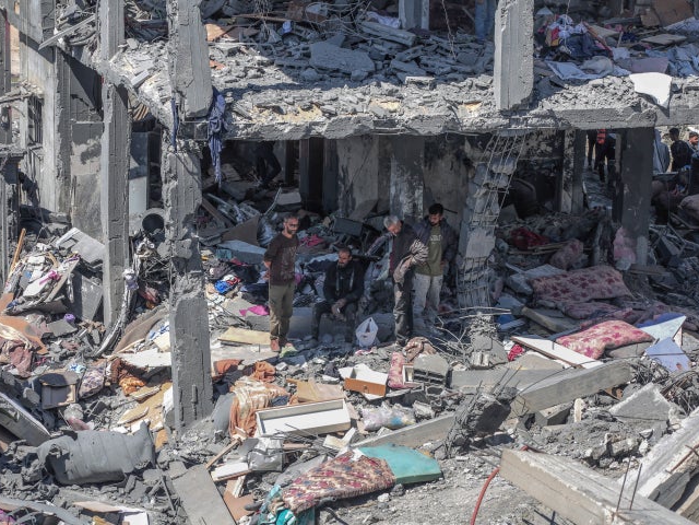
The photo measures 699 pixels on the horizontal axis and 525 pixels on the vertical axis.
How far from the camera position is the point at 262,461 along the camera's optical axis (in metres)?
10.9

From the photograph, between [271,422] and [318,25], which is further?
[318,25]

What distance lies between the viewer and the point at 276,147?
21.6 m

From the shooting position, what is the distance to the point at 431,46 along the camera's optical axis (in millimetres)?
14316

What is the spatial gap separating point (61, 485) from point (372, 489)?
11.3 feet

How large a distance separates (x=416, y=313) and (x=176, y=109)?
166 inches

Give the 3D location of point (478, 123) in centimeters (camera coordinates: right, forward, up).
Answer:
(155, 1258, 167)

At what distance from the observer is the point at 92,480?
1133 cm

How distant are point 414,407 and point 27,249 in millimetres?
9138

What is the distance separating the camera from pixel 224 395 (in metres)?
12.2

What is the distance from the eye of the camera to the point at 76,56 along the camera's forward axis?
17036 millimetres

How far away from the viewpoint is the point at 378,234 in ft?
54.2

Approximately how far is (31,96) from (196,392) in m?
11.7

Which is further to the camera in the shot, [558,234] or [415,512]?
[558,234]

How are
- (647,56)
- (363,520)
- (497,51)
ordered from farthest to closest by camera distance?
(647,56) > (497,51) > (363,520)

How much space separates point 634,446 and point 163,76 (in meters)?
6.87

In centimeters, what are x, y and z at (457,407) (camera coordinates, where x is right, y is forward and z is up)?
(122, 1190, -164)

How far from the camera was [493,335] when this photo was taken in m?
13.4

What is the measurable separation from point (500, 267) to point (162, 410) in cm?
553

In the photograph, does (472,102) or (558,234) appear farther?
(558,234)

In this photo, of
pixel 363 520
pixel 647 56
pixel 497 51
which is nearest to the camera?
pixel 363 520

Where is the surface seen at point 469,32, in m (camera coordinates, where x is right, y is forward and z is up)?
(1.77, 15.53, 3.41)

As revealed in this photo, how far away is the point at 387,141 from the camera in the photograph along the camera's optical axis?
54.1 ft
